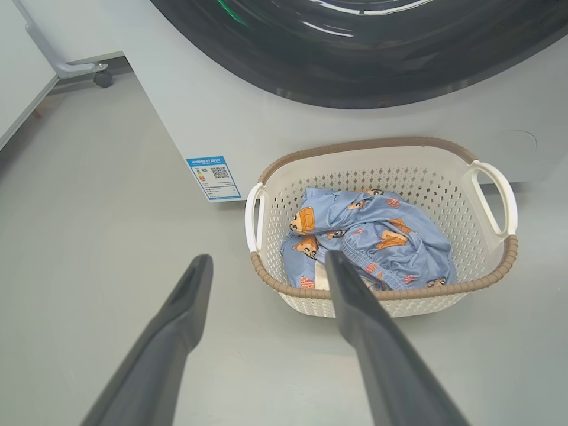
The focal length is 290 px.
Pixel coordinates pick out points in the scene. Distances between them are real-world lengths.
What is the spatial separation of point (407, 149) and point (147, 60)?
0.367m

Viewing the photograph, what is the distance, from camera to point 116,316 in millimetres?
479

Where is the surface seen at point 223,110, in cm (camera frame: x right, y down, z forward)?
(-8.4, -14.2, 40.5)

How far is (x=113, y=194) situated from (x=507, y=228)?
733mm

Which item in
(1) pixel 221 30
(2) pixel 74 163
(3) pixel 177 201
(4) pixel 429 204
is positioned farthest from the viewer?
(2) pixel 74 163

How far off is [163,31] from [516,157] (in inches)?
20.25

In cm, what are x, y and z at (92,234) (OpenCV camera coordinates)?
(-41.7, 4.6, 59.9)

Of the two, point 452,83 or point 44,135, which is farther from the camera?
point 44,135

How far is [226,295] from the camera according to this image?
0.479 m

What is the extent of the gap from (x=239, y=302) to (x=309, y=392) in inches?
6.61

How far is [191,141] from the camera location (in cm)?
45.3

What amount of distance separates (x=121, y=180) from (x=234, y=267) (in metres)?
0.403

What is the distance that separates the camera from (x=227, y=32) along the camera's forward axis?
0.305m

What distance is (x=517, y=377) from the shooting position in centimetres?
36.1

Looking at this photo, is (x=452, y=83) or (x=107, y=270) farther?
(x=107, y=270)

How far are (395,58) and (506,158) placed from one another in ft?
0.885

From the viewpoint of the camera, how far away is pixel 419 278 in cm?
38.9

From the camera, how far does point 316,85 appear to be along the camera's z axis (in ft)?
1.108

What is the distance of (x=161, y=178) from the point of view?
67.4cm

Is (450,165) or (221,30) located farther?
(450,165)

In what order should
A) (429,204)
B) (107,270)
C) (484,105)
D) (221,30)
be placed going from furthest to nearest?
1. (107,270)
2. (429,204)
3. (484,105)
4. (221,30)

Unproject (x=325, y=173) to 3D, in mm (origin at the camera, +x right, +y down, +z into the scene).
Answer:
(63, -61, 467)

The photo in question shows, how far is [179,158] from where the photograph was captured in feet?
2.328
